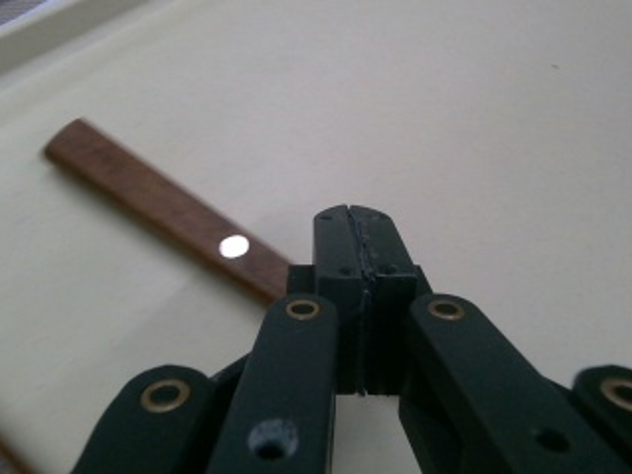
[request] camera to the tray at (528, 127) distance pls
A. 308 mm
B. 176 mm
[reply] B
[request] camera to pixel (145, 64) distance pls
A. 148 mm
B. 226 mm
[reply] A
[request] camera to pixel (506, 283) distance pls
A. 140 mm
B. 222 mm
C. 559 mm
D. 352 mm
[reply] A
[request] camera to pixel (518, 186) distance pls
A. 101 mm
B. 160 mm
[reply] B
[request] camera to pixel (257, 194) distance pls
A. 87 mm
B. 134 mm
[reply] B
